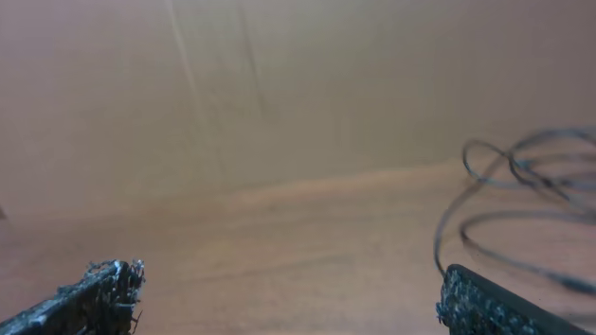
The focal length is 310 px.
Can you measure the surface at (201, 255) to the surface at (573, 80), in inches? approx 26.7 inches
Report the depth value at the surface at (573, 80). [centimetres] Roughly 51.8 centimetres.
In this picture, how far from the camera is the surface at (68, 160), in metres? 0.744 metres or so.
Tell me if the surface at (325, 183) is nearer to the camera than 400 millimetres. No
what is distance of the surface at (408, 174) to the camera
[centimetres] 58.0 centimetres from the camera.
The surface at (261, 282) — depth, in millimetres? 394 millimetres, roughly.
